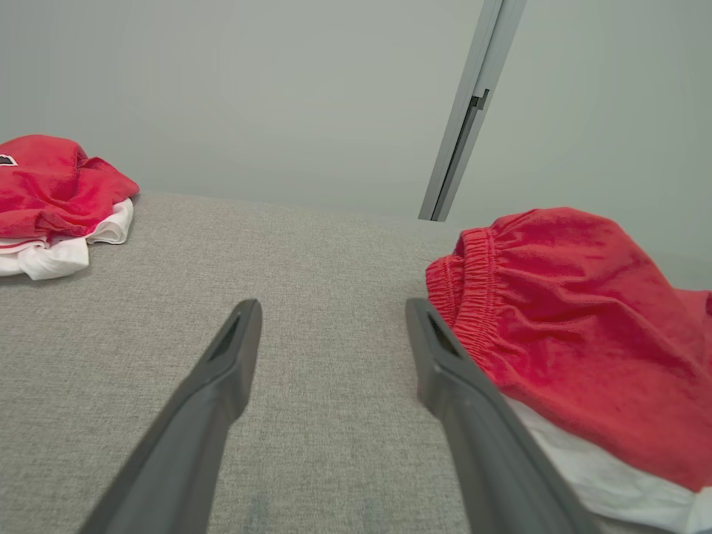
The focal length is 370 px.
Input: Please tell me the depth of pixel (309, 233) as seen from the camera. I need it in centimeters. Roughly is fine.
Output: The camera is 36 cm from pixel (309, 233).
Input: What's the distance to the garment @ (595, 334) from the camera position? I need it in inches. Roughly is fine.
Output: I'd say 8 in.
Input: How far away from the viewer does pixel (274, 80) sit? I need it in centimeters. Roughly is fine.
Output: I'd say 59 cm.
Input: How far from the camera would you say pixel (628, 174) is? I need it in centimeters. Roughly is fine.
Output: About 75 cm from the camera.
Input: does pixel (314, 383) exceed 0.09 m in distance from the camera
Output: yes
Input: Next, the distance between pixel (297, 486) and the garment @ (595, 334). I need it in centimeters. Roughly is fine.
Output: I get 16 cm.
